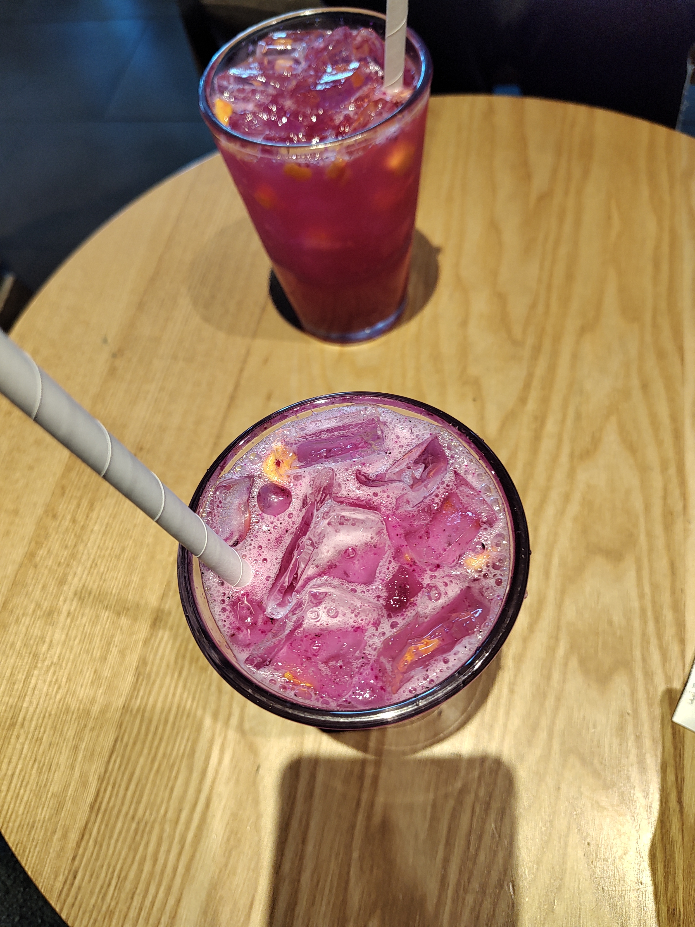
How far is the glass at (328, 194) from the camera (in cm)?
29.4
